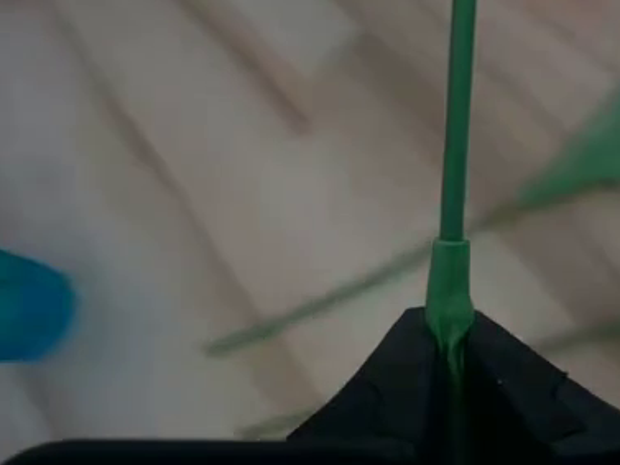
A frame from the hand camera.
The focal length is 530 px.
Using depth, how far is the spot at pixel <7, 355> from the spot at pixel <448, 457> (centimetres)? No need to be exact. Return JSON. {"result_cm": 29}
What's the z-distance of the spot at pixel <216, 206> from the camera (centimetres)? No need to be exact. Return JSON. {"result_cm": 30}
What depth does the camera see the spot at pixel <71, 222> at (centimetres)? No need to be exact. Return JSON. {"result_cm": 34}
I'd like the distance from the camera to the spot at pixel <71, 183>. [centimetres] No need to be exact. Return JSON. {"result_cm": 35}
